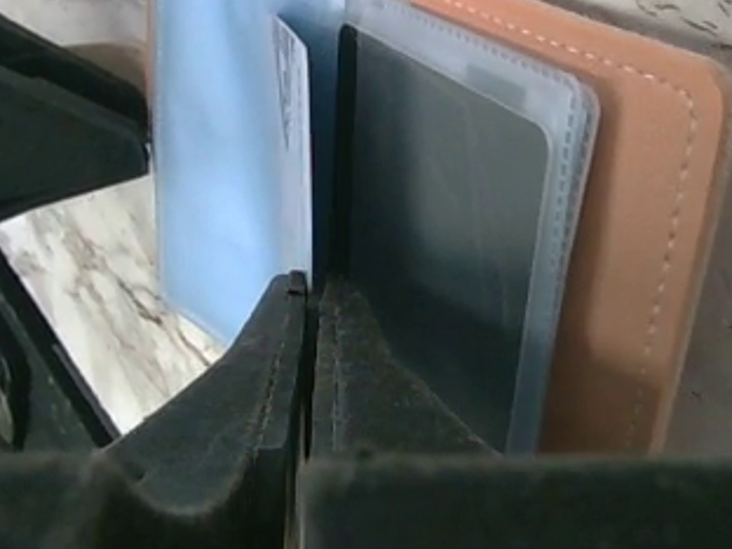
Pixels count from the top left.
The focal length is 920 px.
* **the surface at x=266, y=392 → the surface at x=653, y=256 length:** 2 inches
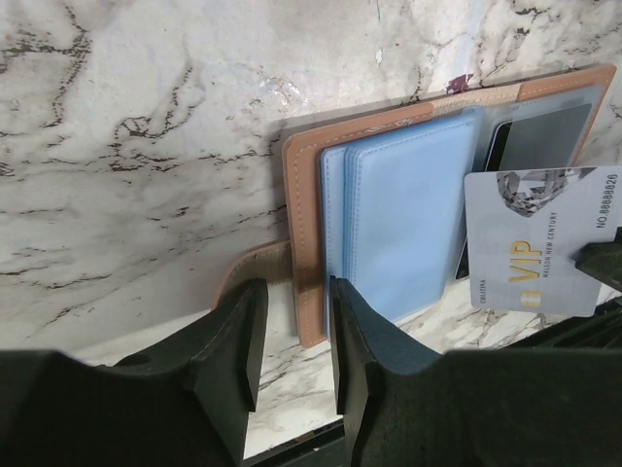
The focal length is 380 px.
* **the surface at x=428, y=87 → the surface at x=439, y=249 length:** 3 inches
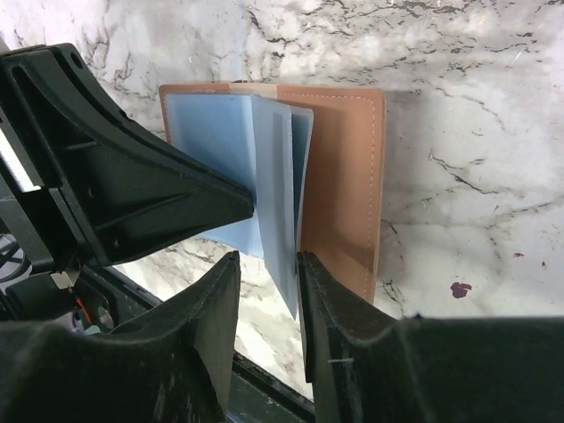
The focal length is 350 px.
* **the surface at x=139, y=81 → the surface at x=275, y=61 length:** 5 inches
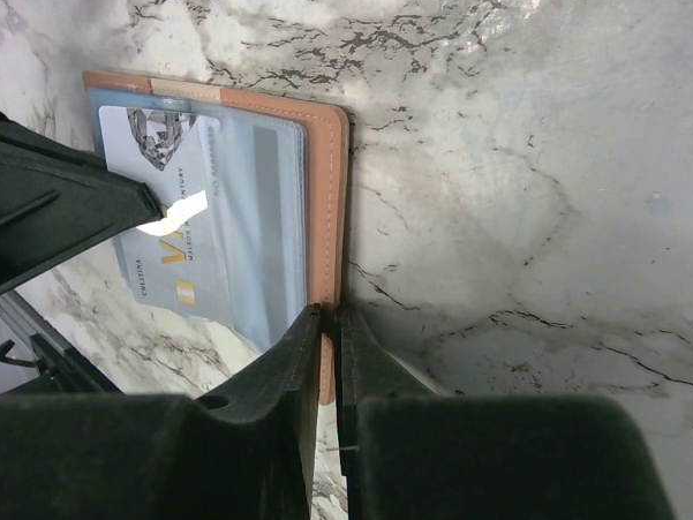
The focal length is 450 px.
* **the surface at x=60, y=347 → the surface at x=401, y=356 length:** 19 inches
